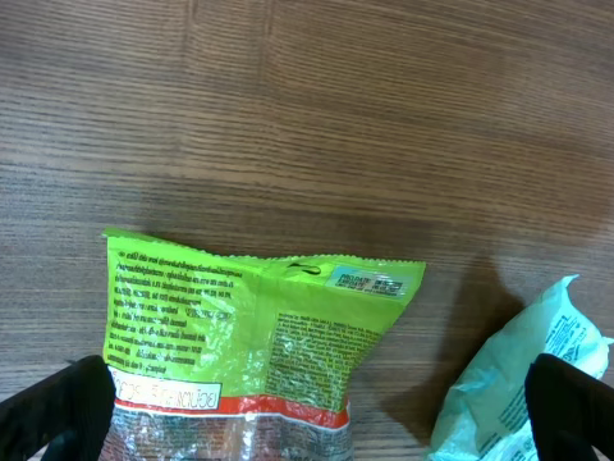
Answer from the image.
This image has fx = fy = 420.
How far does pixel (514, 322) sit from pixel (315, 254)? I need it in inches. Answer: About 4.6 inches
So how far away from us is pixel (236, 378) in this picture? I need it in inches. Answer: About 7.1 inches
At what distance from the camera does pixel (129, 103) appear? I need it in inches. Answer: About 7.7 inches
the depth at pixel (232, 88)? I need it in inches. Answer: About 8.1 inches
How far off is pixel (329, 404) from pixel (129, 103)? I need it in inches. Answer: About 6.5 inches
What's the z-distance of pixel (119, 383) from the camera? I need it in inches. Answer: About 6.8 inches
